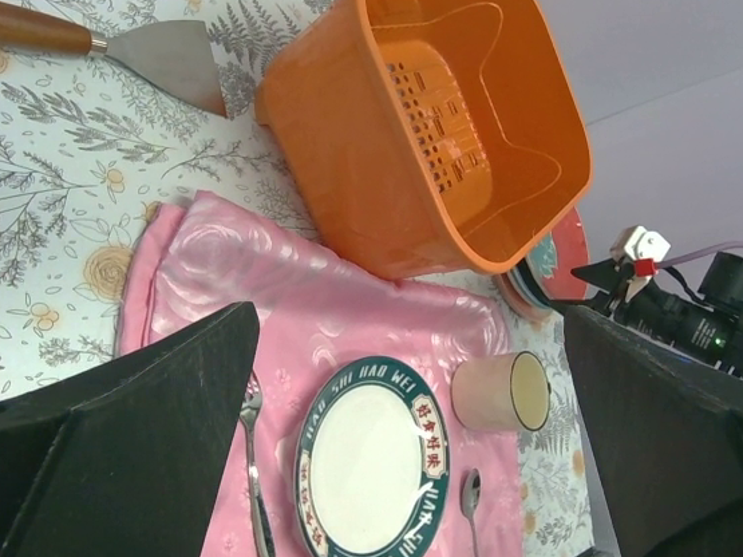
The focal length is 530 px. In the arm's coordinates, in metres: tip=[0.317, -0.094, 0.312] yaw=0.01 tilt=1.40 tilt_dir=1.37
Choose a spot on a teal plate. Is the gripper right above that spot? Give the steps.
Teal plate: pixel (372, 447)
Going straight down, the gripper lands at: (51, 403)
Offset right in the picture ≈ 0.273 m
Offset up in the picture ≈ -0.010 m
Picture right, in the arm's axes = (cos(yaw), sin(yaw)) = (cos(0.01), sin(0.01)) = (1.000, 0.010)
Picture up, in the arm's axes = (-sin(yaw), cos(yaw)) = (-0.010, 1.000)
Move = offset right × picture right + offset up × picture up = 0.273 × (1.000, 0.010) + (-0.010) × (-0.010, 1.000) = (0.273, -0.007) m
Goal = tip + move = (0.317, -0.094) + (0.273, -0.007) = (0.590, -0.101) m
Length of the move = √(0.273² + (-0.007)²) = 0.273 m
Lined up (within 0.02 m)? 0.273 ≥ 0.02, so no
